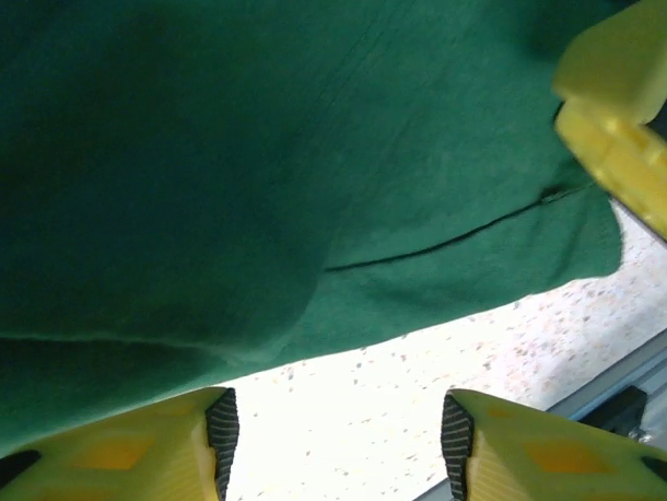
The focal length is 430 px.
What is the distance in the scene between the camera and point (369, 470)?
0.175 meters

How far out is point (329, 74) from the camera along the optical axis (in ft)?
0.330

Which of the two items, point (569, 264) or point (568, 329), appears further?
point (568, 329)

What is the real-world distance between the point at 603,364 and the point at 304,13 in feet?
0.884

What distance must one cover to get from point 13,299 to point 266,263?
52 millimetres

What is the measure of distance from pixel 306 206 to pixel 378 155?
0.025 meters

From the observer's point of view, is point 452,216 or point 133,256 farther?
point 452,216

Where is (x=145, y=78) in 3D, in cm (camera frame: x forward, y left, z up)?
(8.4, 3.7, 3.4)

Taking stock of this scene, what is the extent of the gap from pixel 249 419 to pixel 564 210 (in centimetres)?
13.8

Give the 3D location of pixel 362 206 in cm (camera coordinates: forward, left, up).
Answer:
(12.0, -0.8, 1.2)

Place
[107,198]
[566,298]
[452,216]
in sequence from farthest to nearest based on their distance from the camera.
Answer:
[566,298]
[452,216]
[107,198]

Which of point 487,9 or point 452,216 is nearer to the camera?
point 487,9

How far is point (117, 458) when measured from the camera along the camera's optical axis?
6.9 cm

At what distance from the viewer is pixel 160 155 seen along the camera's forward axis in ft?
0.296

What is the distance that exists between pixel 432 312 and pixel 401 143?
6.5 centimetres

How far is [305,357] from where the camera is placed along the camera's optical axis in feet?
0.425

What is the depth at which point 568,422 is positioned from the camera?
0.072 m

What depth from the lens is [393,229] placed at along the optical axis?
13.0 centimetres

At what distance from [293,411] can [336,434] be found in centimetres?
2.5

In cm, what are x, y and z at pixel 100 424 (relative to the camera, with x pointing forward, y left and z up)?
(7.1, 4.0, -3.0)

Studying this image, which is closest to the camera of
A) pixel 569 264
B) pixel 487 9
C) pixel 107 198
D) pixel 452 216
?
pixel 107 198

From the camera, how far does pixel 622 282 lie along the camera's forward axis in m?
0.236

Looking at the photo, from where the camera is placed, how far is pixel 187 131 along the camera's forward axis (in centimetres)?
9.1
